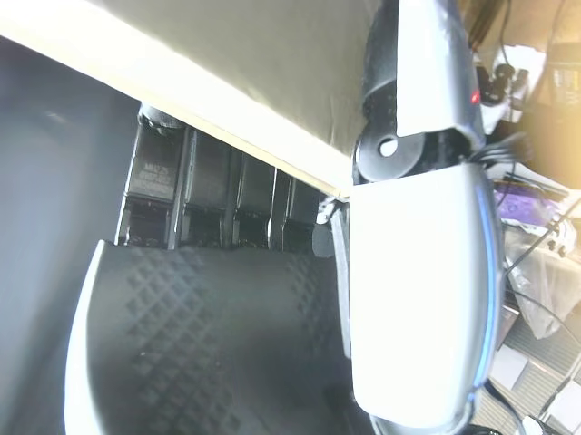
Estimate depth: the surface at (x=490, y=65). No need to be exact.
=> Around 0.69 m.
